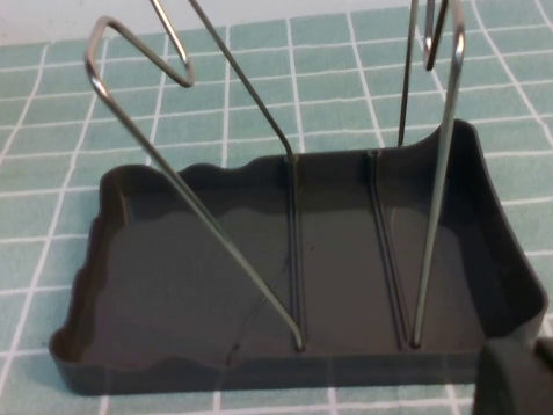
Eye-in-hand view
[INFO] deeper object, the surface at x=100, y=129 vs the surface at x=456, y=225: surface at x=100, y=129
[INFO] real distance the surface at x=463, y=292 to the surface at x=28, y=58 (inches): 18.9
[INFO] the surface at x=30, y=80 z distance from camera (inches): 25.4
[INFO] the surface at x=28, y=58 depth (from camera) (inches): 26.6
[INFO] the surface at x=30, y=80 → the surface at x=100, y=129 length (inches): 4.6
